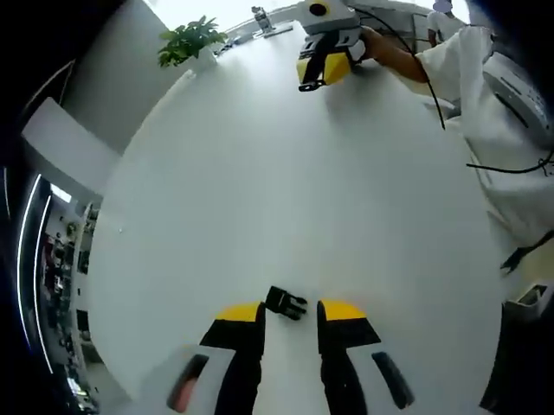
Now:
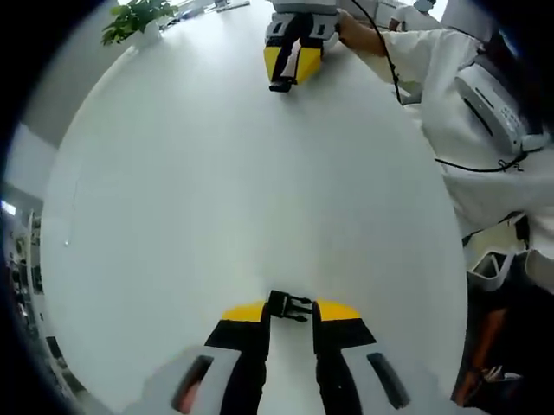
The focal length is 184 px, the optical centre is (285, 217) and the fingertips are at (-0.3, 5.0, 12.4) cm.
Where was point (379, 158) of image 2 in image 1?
[407, 163]
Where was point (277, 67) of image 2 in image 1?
[307, 73]
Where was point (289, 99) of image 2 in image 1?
[326, 111]
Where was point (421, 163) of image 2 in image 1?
[453, 168]
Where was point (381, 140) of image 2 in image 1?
[411, 146]
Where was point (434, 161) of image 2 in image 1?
[467, 166]
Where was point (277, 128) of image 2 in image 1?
[313, 136]
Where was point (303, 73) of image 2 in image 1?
[330, 74]
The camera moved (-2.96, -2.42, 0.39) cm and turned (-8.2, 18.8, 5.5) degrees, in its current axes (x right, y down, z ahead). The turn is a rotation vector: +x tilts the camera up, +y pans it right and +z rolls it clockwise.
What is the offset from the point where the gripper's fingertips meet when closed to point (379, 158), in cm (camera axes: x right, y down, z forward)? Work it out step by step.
Same point in image 1: (407, 163)
Lens distortion: too large to triangulate
Depth ~ 15.3 cm
Right of the camera ~ 9.0 cm
Down from the camera ~ -5.7 cm
Offset = (right, down, depth) - fingertips = (9.0, -5.7, 15.3) - (-0.3, 5.0, 12.4) = (9.3, -10.7, 2.9) cm
Between the fingers? no
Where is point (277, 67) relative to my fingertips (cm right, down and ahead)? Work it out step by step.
Same point in image 1: (307, 73)
Lens distortion: too large to triangulate
Depth ~ 14.6 cm
Right of the camera ~ -0.9 cm
Down from the camera ~ -15.9 cm
Offset = (right, down, depth) - fingertips = (-0.9, -15.9, 14.6) - (-0.3, 5.0, 12.4) = (-0.6, -20.9, 2.2) cm
Between the fingers? no
